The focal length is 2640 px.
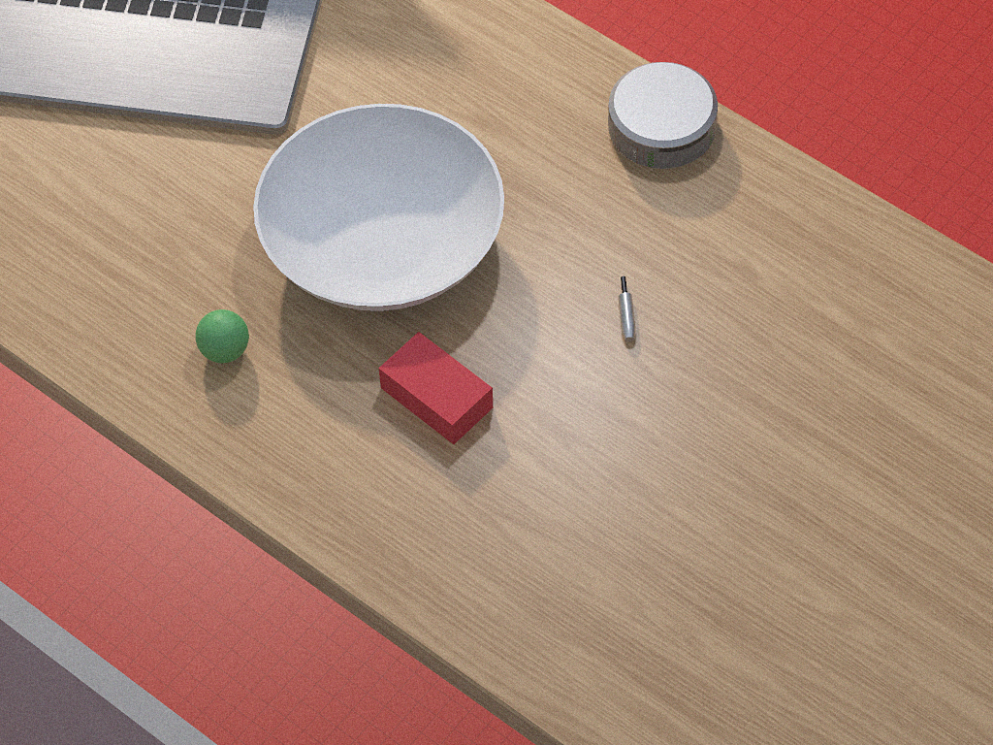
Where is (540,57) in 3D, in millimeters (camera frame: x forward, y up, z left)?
(2123, 253, -36)

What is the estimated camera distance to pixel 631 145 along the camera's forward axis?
204.4cm

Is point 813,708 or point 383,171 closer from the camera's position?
point 813,708

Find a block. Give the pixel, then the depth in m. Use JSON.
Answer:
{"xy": [435, 387], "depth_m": 1.923}

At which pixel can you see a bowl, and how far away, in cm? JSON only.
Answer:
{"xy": [378, 206], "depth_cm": 204.2}

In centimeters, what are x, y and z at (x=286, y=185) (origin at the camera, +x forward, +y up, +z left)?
(202.3, 14.3, 16.1)

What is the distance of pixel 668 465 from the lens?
6.282 ft

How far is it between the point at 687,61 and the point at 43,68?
1.24 meters

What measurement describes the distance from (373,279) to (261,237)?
0.311 ft

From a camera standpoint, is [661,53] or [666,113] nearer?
[666,113]

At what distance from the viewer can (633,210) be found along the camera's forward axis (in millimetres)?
2038

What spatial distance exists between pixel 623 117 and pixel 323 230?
0.813ft

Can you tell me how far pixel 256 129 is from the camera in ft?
6.84

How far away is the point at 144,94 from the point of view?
6.881 ft

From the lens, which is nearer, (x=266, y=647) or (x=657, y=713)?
(x=657, y=713)

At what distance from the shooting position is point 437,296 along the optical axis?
2000 mm

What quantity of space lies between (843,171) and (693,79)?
41.83 inches

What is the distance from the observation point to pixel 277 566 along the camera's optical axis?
2.83 m

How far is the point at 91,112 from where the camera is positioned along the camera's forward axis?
2.10 meters
